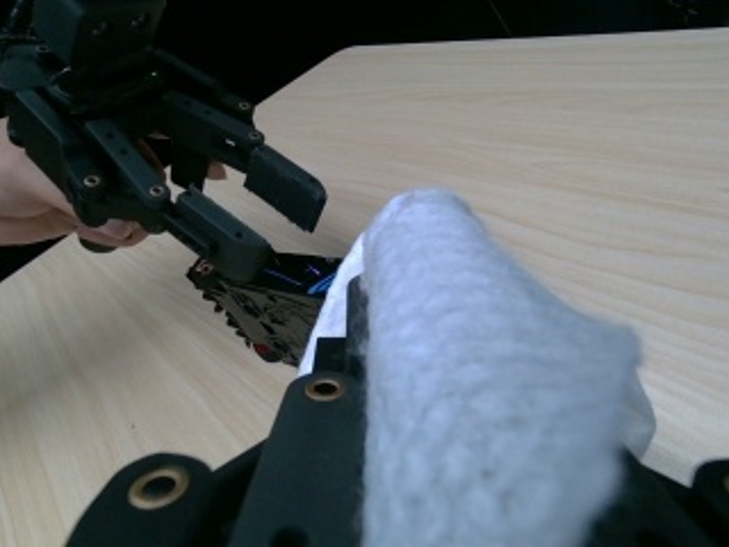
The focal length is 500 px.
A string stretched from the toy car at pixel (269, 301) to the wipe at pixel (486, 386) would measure 146 millimeters.
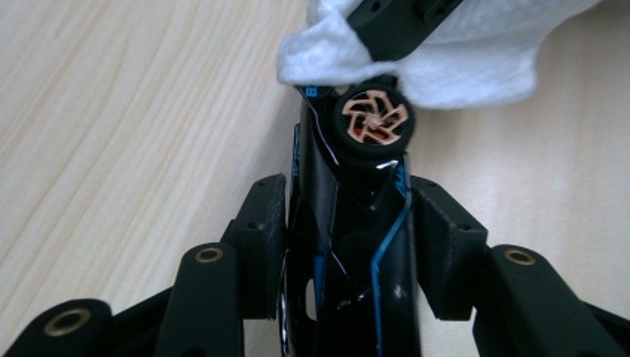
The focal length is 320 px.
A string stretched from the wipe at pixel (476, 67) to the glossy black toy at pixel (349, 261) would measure 78 millimeters.
